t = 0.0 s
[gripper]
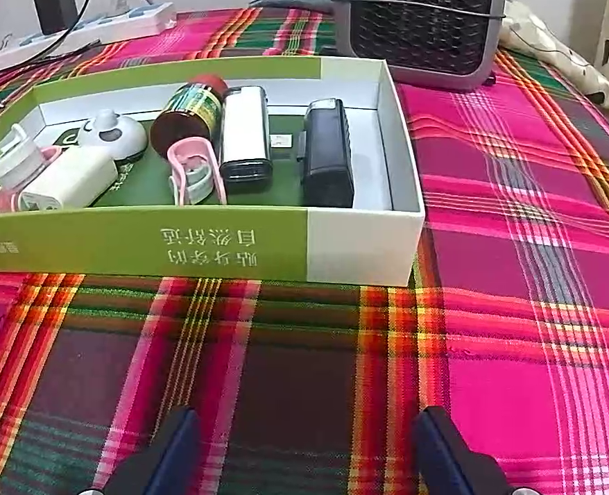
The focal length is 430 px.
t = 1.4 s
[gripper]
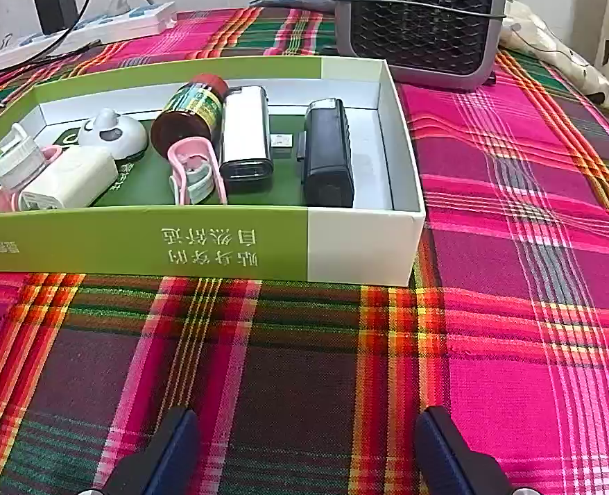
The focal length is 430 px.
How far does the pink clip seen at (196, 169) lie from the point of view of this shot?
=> It's roughly 181 mm from the lens.
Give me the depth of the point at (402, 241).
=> I'd estimate 137 mm.
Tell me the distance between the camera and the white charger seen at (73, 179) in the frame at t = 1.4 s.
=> It's about 176 mm away.
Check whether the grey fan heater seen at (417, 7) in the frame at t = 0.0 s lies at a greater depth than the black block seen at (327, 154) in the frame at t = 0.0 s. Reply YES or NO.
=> YES.
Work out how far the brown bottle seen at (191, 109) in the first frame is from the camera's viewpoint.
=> Roughly 195 mm from the viewpoint.
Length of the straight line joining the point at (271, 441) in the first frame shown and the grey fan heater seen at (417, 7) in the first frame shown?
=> Close to 268 mm.
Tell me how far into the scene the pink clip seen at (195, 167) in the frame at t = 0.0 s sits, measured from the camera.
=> The depth is 183 mm.
